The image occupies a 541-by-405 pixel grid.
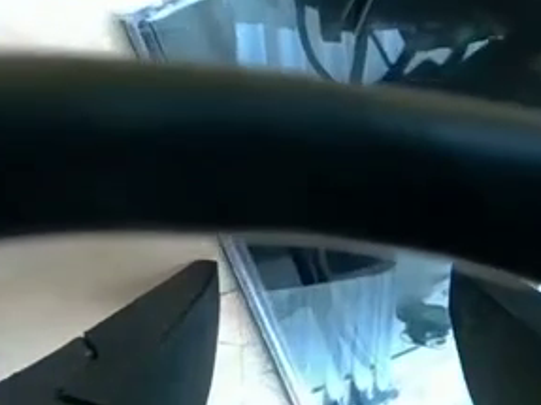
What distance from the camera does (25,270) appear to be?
0.10 metres

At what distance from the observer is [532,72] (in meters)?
0.14

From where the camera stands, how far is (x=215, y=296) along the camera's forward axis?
0.10m

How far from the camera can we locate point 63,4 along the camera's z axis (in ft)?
0.28

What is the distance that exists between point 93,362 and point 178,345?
1.4 cm

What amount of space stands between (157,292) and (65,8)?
4.3 centimetres

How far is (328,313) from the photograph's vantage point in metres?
0.12

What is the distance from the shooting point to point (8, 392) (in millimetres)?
63

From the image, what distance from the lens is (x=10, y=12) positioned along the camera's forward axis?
8.3 cm

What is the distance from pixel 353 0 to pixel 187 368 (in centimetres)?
7.6

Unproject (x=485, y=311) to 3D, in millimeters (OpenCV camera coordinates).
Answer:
(32, 16, 89)

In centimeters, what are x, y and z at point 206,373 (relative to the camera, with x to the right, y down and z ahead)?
(-1.0, 2.7, 9.9)

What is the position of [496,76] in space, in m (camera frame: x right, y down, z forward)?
(0.052, -0.029, 0.138)

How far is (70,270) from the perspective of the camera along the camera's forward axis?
0.10 m

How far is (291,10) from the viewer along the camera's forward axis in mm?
114

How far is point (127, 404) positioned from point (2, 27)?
5.3 cm
